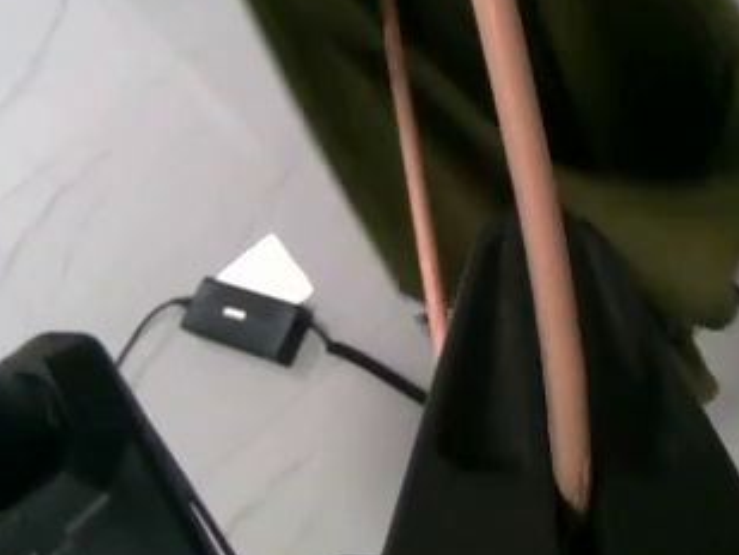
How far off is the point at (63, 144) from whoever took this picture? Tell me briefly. About 1.68 metres.
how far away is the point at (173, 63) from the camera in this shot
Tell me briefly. About 1.66 metres.
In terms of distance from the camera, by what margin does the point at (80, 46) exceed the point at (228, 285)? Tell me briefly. 0.46 metres farther.
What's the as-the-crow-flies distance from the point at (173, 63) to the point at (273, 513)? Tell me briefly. Estimated: 0.97 metres.
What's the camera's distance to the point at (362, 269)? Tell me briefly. Looks like 1.29 metres.
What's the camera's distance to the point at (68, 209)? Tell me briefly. Looks like 1.60 metres.
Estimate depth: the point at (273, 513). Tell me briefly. Approximately 1.19 metres.
